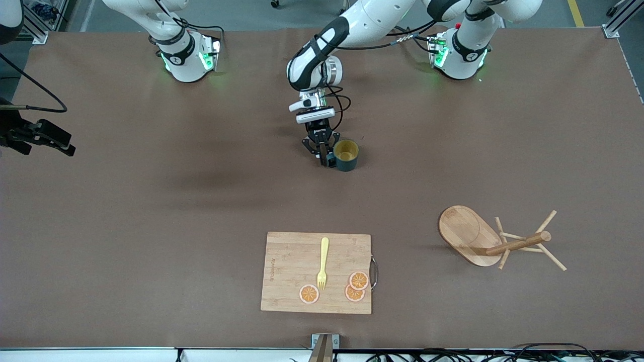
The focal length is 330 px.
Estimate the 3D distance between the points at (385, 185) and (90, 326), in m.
1.01
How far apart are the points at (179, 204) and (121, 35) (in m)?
0.82
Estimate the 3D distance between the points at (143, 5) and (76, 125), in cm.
56.9
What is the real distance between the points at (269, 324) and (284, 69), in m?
0.91
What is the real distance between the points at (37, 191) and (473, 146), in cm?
152.3
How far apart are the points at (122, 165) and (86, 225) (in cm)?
22.9
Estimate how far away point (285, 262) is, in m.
1.03
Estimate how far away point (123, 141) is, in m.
1.21
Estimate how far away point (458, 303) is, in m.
0.99
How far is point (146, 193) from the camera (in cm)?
113.6
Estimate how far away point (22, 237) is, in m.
1.08
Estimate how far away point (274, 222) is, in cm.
109.2
